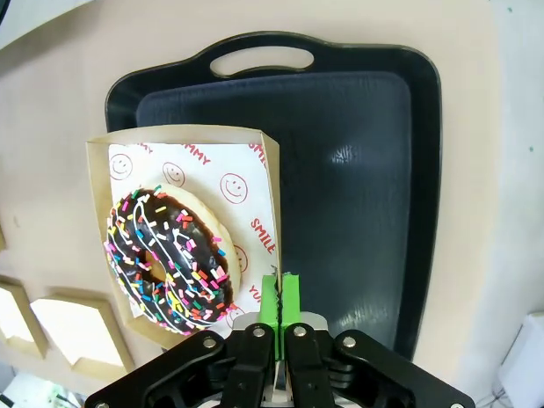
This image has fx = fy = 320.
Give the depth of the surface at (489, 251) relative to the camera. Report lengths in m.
0.284
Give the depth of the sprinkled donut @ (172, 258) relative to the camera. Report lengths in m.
0.164
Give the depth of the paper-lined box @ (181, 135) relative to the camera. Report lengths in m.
0.157
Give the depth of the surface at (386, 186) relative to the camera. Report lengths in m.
0.272
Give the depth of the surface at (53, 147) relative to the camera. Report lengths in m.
0.297
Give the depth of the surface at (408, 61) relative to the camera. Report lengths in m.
0.221
